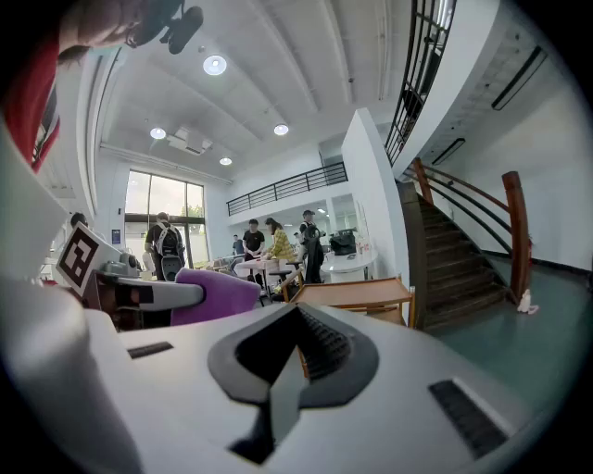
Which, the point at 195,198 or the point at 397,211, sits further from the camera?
the point at 195,198

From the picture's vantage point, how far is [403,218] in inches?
32.58

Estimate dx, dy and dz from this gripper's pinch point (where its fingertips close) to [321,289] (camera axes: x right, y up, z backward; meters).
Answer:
(0.156, -0.275, -0.708)

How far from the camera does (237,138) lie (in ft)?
15.04

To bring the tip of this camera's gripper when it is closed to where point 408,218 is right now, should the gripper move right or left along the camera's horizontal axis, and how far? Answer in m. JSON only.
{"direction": "right", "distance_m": 0.758}

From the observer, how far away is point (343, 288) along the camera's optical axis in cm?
76.4

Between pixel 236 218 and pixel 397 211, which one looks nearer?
pixel 397 211

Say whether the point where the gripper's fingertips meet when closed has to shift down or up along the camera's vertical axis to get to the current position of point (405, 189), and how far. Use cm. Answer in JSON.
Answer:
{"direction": "up", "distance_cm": 37.1}

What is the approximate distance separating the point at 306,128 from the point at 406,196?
5559 mm

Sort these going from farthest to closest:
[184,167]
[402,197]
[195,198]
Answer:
[195,198], [184,167], [402,197]

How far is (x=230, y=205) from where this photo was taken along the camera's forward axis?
6.35 metres

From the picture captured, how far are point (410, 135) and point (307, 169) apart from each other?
361.7cm

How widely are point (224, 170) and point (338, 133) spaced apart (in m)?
5.31

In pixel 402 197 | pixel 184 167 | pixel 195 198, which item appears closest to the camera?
pixel 402 197

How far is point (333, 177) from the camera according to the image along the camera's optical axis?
4700mm

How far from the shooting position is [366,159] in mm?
1164

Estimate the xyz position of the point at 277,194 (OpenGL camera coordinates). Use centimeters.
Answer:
(-79.4, 161.6, -540.8)

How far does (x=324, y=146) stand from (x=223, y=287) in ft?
20.57

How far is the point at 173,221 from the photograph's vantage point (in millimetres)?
4101

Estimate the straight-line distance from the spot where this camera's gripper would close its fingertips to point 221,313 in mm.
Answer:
104

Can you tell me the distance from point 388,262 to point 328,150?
546.7cm

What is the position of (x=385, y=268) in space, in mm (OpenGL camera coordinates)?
(826, -313, -1167)

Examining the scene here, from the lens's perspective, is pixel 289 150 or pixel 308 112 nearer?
pixel 308 112

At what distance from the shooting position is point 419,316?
29.83 inches

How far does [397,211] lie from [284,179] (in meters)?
5.08

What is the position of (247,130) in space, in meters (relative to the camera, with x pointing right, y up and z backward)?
(-1.841, 3.885, -4.336)

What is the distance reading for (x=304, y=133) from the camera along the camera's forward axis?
488.5cm
